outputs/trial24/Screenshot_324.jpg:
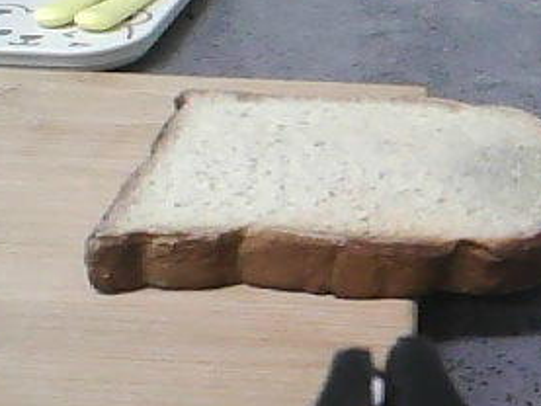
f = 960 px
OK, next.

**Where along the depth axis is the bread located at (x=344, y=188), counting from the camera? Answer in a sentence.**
The depth of the bread located at (x=344, y=188) is 290 millimetres.

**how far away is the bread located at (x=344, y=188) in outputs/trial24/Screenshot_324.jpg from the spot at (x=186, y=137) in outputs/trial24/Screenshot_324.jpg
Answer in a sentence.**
The vector from the spot at (x=186, y=137) in outputs/trial24/Screenshot_324.jpg to the bread located at (x=344, y=188) in outputs/trial24/Screenshot_324.jpg has a length of 64 millimetres.

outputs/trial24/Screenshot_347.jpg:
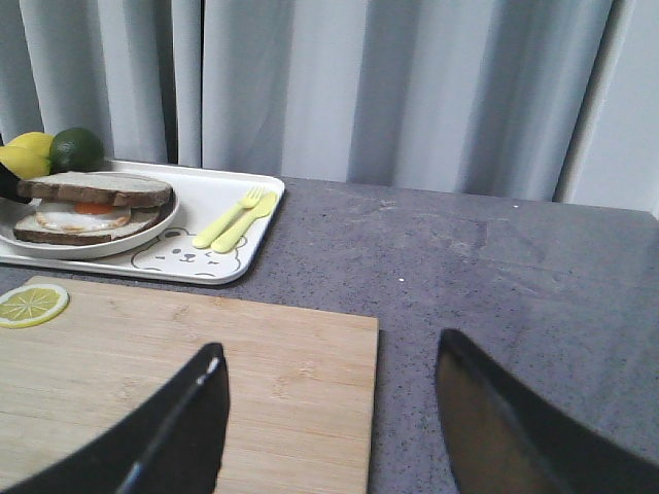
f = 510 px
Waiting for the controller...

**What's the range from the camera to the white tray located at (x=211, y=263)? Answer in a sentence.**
In camera coordinates, the white tray located at (x=211, y=263) has a depth of 541 millimetres.

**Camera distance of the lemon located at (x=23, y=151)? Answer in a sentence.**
The distance between the lens and the lemon located at (x=23, y=151) is 644 millimetres.

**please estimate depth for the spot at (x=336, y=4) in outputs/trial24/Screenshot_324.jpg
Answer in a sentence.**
The z-distance from the camera to the spot at (x=336, y=4) in outputs/trial24/Screenshot_324.jpg is 579 millimetres.

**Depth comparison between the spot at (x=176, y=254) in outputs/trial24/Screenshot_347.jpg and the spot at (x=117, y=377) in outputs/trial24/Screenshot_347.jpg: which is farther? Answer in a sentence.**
Comparing the spot at (x=117, y=377) in outputs/trial24/Screenshot_347.jpg and the spot at (x=176, y=254) in outputs/trial24/Screenshot_347.jpg, the more distant object is the spot at (x=176, y=254) in outputs/trial24/Screenshot_347.jpg.

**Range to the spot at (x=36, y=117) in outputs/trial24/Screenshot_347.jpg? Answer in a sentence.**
Along the camera's viewing axis, the spot at (x=36, y=117) in outputs/trial24/Screenshot_347.jpg is 824 millimetres out.

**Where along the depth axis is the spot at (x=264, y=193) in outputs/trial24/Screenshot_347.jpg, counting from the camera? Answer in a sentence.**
Looking through the camera, the spot at (x=264, y=193) in outputs/trial24/Screenshot_347.jpg is about 690 millimetres away.

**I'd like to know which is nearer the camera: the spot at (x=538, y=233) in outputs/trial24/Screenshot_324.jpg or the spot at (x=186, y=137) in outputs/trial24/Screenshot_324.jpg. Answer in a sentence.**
Of the spot at (x=538, y=233) in outputs/trial24/Screenshot_324.jpg and the spot at (x=186, y=137) in outputs/trial24/Screenshot_324.jpg, the one in front from the camera's view is the spot at (x=538, y=233) in outputs/trial24/Screenshot_324.jpg.

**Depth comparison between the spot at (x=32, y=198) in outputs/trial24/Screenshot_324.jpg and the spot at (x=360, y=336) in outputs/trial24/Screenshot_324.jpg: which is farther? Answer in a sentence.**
Between the spot at (x=32, y=198) in outputs/trial24/Screenshot_324.jpg and the spot at (x=360, y=336) in outputs/trial24/Screenshot_324.jpg, the more distant from the lens is the spot at (x=32, y=198) in outputs/trial24/Screenshot_324.jpg.

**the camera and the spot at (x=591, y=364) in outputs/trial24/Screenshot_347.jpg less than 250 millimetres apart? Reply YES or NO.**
NO.

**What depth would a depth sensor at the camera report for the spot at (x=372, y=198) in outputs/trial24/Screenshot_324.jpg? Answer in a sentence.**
From the lens, the spot at (x=372, y=198) in outputs/trial24/Screenshot_324.jpg is about 283 millimetres away.

